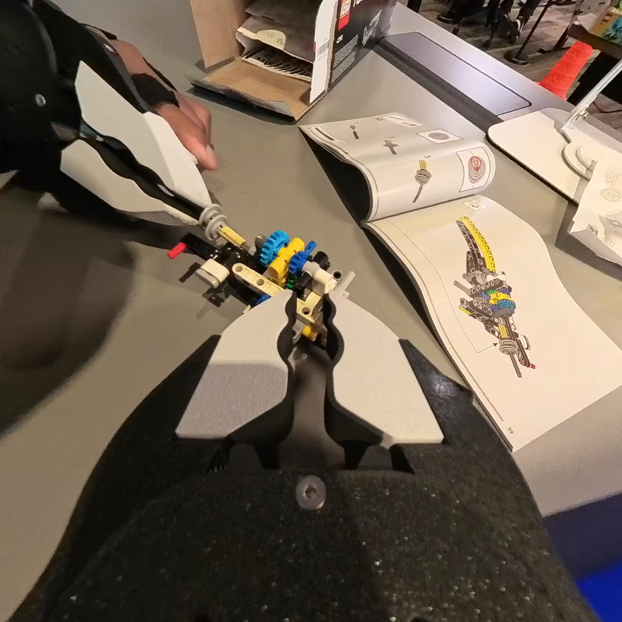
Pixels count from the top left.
**Question:** Point column 305, row 359 is how far from the camera?
**Answer:** 0.172 m.

**Question:** Point column 297, row 335 is how far from the camera?
**Answer:** 0.146 m.

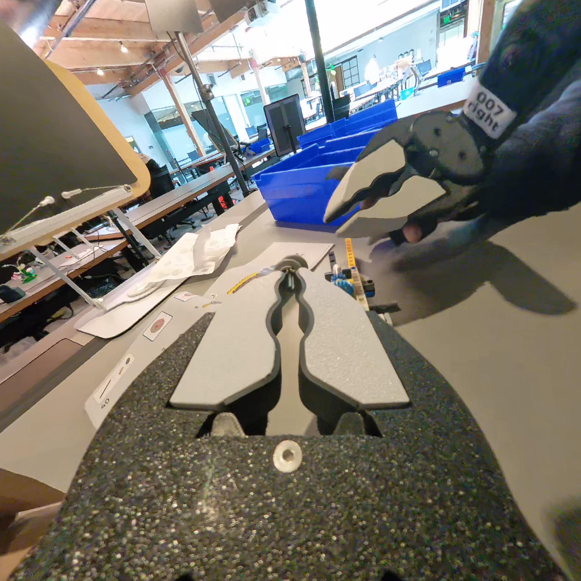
**Question:** Point column 403, row 168 is how far from the camera?
**Answer:** 0.200 m.

**Question:** Point column 495, row 1 is how far from the camera?
**Answer:** 3.645 m.

